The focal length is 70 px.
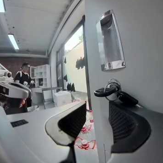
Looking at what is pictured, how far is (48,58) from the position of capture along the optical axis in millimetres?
3820

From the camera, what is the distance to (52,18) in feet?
4.906

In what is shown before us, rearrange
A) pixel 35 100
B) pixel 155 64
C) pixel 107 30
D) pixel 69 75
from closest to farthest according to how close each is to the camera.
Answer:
pixel 155 64 < pixel 107 30 < pixel 69 75 < pixel 35 100

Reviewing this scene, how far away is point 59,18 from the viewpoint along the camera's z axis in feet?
5.030

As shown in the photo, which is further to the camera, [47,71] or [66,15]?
[47,71]

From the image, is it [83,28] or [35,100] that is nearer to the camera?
[83,28]

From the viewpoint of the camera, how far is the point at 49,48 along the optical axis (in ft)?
10.233

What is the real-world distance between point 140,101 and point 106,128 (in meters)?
0.088

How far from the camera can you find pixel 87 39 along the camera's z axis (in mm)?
138

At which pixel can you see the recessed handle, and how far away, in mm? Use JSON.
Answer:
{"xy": [110, 41], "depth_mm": 87}

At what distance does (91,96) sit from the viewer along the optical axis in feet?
0.484

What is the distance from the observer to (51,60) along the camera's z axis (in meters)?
3.298

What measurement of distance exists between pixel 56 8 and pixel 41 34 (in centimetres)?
131.4

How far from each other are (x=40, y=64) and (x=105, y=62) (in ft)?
14.312

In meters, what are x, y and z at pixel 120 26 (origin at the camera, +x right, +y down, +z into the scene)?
(0.053, -0.079, 0.069)

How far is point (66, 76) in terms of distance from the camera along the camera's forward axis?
8.099 feet

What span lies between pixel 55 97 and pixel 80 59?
3.184 ft

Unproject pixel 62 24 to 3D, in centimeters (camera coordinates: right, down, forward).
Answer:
(-64.2, -159.9, 161.8)
